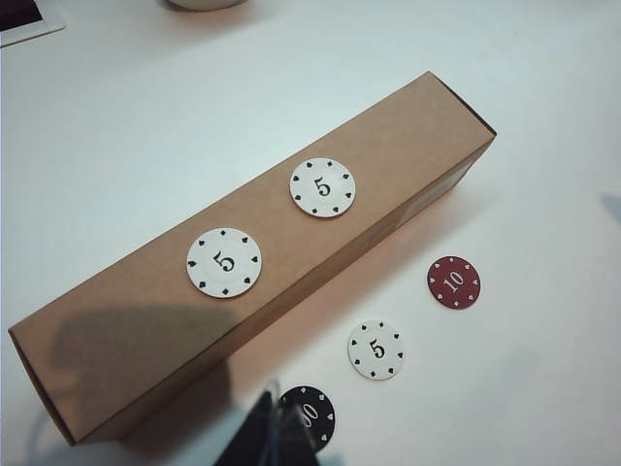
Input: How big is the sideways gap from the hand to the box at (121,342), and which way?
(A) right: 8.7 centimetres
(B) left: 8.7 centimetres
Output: B
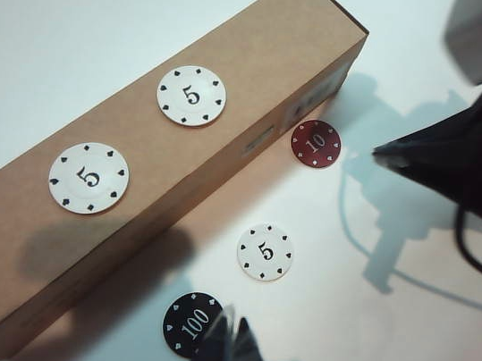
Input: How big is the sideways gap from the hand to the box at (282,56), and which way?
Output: Right: 1.5 centimetres.
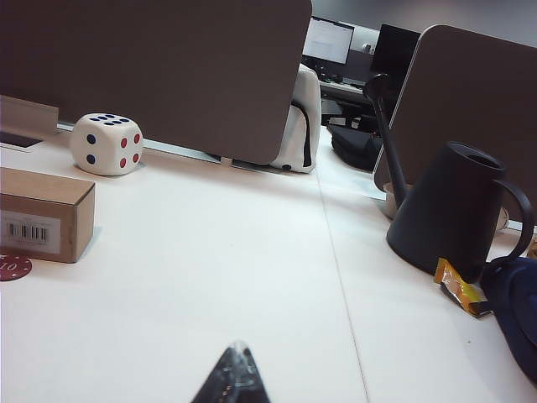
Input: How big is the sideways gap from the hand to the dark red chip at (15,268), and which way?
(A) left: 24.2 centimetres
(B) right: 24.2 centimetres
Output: A
